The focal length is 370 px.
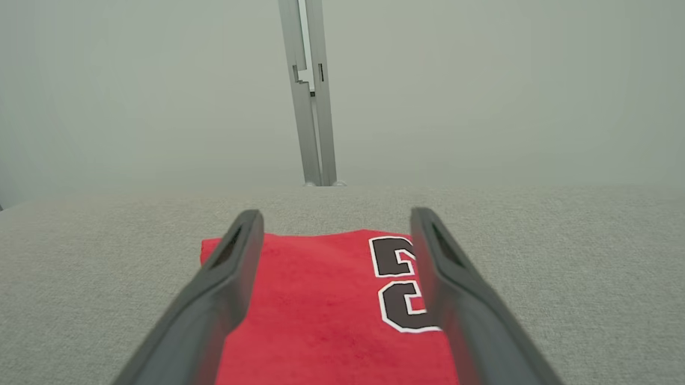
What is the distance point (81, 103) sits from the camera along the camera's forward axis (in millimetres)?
874

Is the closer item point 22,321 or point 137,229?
point 22,321

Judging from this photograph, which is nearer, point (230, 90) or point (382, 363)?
point (382, 363)

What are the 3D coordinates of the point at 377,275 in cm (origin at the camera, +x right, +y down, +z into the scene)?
(2.6, 6.2, 27.8)

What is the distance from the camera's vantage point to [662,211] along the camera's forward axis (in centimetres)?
41.2

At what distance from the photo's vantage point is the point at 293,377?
8.67 inches

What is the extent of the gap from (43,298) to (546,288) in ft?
1.50

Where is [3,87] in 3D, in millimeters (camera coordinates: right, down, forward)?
(-880, -273, 888)

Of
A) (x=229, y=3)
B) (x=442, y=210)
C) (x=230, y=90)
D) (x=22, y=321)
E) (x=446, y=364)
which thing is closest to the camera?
(x=446, y=364)

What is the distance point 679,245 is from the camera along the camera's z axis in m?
0.35

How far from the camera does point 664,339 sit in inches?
10.16

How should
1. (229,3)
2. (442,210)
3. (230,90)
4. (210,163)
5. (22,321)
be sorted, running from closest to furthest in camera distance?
(22,321)
(442,210)
(229,3)
(230,90)
(210,163)

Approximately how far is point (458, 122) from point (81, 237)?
674 millimetres

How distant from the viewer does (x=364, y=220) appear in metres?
0.42

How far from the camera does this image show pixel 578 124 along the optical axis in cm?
72.8

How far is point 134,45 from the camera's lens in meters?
0.79

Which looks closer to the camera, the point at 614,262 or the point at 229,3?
the point at 614,262

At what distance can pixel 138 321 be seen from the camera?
30.3 centimetres

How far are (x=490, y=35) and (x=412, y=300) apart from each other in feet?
1.97

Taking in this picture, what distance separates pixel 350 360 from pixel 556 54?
689 mm

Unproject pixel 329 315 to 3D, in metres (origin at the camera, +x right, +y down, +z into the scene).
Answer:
(-0.009, 0.084, 0.254)

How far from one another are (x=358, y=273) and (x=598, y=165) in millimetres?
701

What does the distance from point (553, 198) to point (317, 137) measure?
501mm
